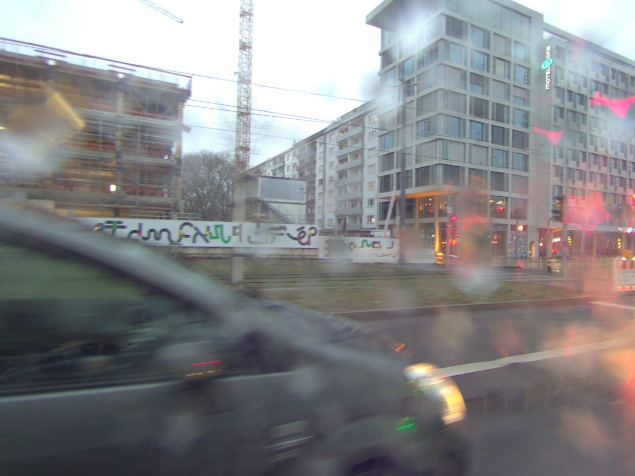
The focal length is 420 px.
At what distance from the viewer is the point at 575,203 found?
62.3m

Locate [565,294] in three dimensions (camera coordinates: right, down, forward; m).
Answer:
(6.47, 1.43, 10.48)

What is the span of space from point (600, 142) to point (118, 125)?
69077 mm

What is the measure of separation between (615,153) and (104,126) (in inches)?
2915

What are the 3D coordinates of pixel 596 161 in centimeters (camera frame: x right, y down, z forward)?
(4484, -1180, 6396)

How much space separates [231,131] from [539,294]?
840cm

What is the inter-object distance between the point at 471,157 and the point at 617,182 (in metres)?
32.2

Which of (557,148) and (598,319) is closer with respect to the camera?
(598,319)

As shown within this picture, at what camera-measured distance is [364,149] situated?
76513 millimetres

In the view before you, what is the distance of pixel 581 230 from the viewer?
60332mm

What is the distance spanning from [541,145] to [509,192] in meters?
8.81

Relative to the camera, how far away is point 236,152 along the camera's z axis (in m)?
9.92

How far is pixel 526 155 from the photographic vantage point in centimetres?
5955

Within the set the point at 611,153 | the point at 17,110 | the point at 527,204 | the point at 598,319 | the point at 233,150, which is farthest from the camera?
the point at 611,153

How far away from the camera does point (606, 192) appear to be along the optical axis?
215ft

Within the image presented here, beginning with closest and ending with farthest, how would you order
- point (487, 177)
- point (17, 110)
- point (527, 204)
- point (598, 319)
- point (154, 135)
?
point (598, 319), point (17, 110), point (154, 135), point (487, 177), point (527, 204)

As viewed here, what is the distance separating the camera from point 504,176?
57.5m

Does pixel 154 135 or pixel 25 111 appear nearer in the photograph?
pixel 25 111

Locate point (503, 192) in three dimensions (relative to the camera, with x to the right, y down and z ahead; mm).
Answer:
(26646, -6208, 57844)

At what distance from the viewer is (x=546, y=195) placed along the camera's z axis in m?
58.5

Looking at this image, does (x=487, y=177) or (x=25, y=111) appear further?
(x=487, y=177)

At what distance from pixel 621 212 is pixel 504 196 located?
151 feet

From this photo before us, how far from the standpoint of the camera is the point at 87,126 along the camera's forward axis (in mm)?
45111
